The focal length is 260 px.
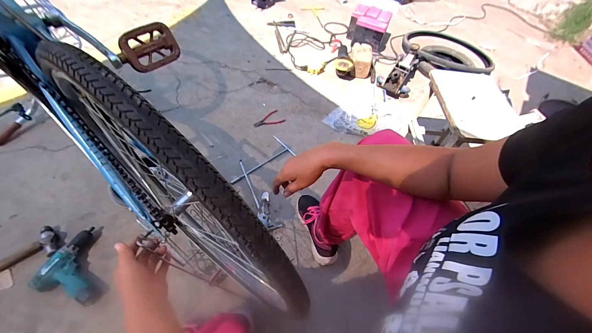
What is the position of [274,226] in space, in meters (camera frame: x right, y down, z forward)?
(-0.074, 0.203, 0.868)

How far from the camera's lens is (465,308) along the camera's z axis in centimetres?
19.7

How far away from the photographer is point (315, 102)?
126.5 centimetres

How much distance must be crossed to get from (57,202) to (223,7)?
155.0cm

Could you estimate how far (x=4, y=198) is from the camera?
35.08 inches

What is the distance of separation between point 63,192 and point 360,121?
1.189 meters

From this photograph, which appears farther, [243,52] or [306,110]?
[243,52]

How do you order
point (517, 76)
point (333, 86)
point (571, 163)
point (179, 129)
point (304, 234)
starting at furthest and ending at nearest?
point (517, 76) > point (333, 86) > point (179, 129) > point (304, 234) > point (571, 163)

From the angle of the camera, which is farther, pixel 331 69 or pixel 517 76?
pixel 517 76

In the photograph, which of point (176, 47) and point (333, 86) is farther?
point (333, 86)

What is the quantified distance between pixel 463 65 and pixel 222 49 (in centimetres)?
141.7

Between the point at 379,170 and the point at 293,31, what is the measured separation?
151.1cm

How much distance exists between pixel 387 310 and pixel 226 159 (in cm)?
77.0

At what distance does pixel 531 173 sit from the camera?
0.857 ft

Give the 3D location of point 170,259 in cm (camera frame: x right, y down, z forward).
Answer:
(-22.8, 17.0, 46.6)

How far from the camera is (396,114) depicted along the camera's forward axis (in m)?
1.127

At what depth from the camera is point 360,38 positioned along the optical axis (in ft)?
4.908

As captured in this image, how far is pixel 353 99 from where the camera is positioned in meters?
1.454

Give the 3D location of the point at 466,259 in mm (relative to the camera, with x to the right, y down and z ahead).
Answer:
(164, 89, 247)

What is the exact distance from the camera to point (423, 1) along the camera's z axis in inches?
85.48

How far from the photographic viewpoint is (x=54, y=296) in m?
0.724

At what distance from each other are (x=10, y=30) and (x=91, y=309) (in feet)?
2.301

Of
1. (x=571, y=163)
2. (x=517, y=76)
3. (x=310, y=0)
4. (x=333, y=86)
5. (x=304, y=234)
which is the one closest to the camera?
(x=571, y=163)
